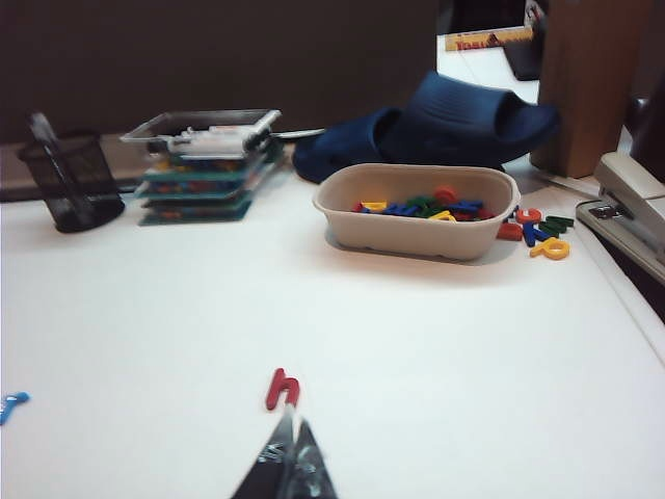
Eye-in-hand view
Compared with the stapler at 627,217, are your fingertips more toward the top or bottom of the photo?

The fingertips are nearer the bottom of the photo than the stapler at 627,217.

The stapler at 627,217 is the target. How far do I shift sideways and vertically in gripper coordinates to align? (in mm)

Move the gripper 265mm to the right and 121mm down.

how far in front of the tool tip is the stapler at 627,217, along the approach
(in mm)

327mm ahead.

